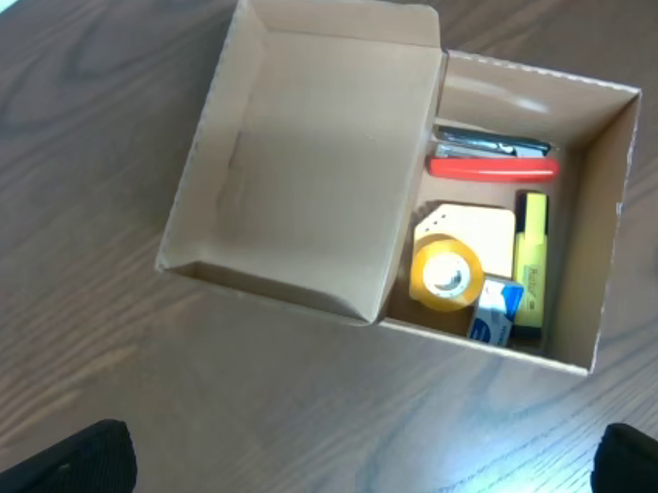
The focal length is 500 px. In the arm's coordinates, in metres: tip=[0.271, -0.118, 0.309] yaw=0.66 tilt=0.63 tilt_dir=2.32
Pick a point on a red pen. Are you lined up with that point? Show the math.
Red pen: pixel (456, 169)
Spot straight below the gripper: (382, 379)
Gap right in the image ~ 0.061 m
Gap up in the image ~ 0.170 m
Image right, in the arm's axes = (cos(yaw), sin(yaw)) = (cos(0.66), sin(0.66)) = (0.790, 0.613)
Image up, in the arm's axes = (-sin(yaw), cos(yaw)) = (-0.613, 0.790)
Move = gap right * image right + gap up * image up = 0.061 * (0.790, 0.613) + 0.170 * (-0.613, 0.790) = (-0.056, 0.172) m
New position = tip + move = (0.271, -0.118) + (-0.056, 0.172) = (0.215, 0.054) m
Length of the move = sqrt((-0.056)**2 + 0.172**2) = 0.181 m
Lined up (within 0.02 m)? 0.181 >= 0.02, so no
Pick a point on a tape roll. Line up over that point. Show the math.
Tape roll: pixel (445, 268)
Spot straight below the gripper: (382, 379)
Gap right in the image ~ 0.050 m
Gap up in the image ~ 0.088 m
Image right, in the arm's axes = (cos(yaw), sin(yaw)) = (cos(0.66), sin(0.66)) = (0.790, 0.613)
Image up, in the arm's axes = (-sin(yaw), cos(yaw)) = (-0.613, 0.790)
Move = gap right * image right + gap up * image up = 0.050 * (0.790, 0.613) + 0.088 * (-0.613, 0.790) = (-0.014, 0.100) m
New position = tip + move = (0.271, -0.118) + (-0.014, 0.100) = (0.257, -0.018) m
Length of the move = sqrt((-0.014)**2 + 0.100**2) = 0.101 m
Lined up already (within 0.02 m)? 0.101 >= 0.02, so no
